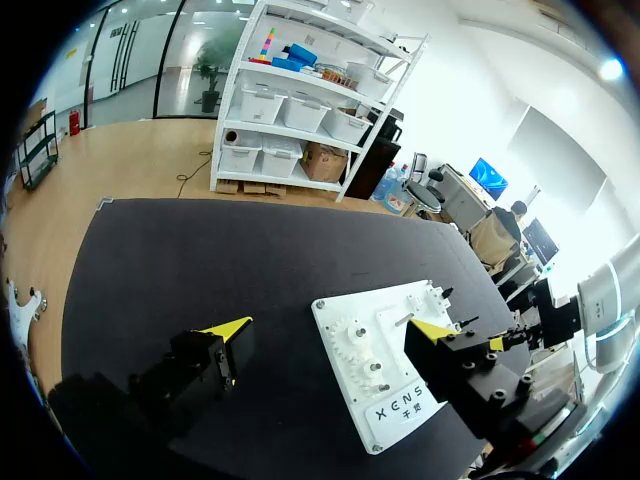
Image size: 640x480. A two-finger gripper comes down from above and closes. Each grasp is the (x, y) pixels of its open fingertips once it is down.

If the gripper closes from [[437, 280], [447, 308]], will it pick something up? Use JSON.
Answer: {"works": true}

